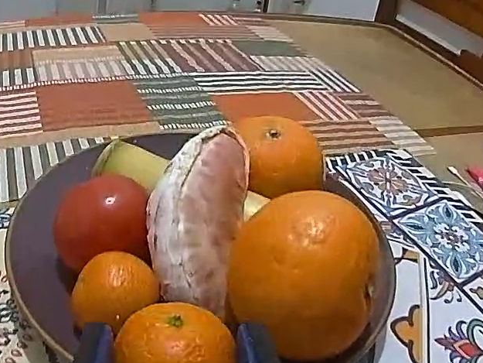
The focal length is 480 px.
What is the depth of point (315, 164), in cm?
24.8
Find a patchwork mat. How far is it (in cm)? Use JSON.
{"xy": [53, 103], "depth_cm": 77.9}
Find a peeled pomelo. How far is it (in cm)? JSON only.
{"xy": [198, 219], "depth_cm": 19.5}
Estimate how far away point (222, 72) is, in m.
0.95
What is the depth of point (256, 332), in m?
0.11
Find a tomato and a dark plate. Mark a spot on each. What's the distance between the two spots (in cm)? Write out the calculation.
Tomato: pixel (102, 220), depth ≈ 20.1 cm
Dark plate: pixel (30, 258), depth ≈ 21.6 cm
Offset in the image plane ≈ 4.1 cm
Depth offset = 21.6 - 20.1 = 1.5 cm
Total distance = sqrt(offset in the image plane^2 + depth offset^2) = sqrt(4.1^2 + 1.5^2) = 4.4 cm
